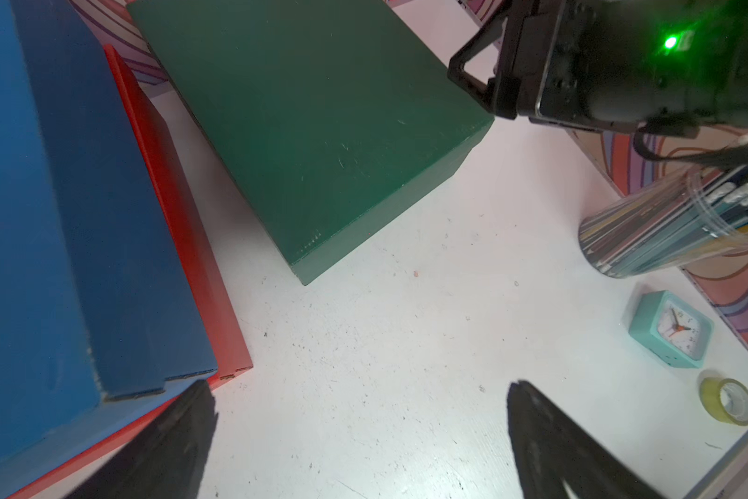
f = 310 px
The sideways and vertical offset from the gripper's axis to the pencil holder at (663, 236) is 0.311 m right and 0.068 m down.
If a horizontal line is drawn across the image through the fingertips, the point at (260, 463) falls below it.
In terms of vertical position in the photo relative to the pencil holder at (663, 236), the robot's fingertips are further down.
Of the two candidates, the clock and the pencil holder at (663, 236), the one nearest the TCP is the pencil holder.
